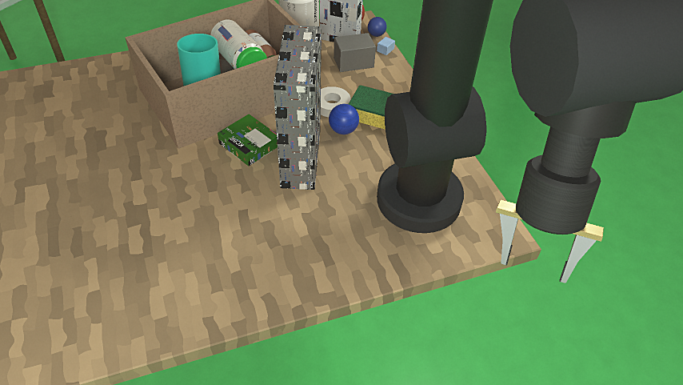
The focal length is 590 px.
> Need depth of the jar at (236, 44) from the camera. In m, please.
1.069 meters.
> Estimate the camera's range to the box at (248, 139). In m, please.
1.041 meters.
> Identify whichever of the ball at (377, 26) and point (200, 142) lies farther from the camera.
The ball at (377, 26).
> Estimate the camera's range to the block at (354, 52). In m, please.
1.199 meters.
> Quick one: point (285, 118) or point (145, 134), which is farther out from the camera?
Point (145, 134).
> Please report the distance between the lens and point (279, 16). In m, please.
1.167 meters.
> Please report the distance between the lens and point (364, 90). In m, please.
1.129 meters.
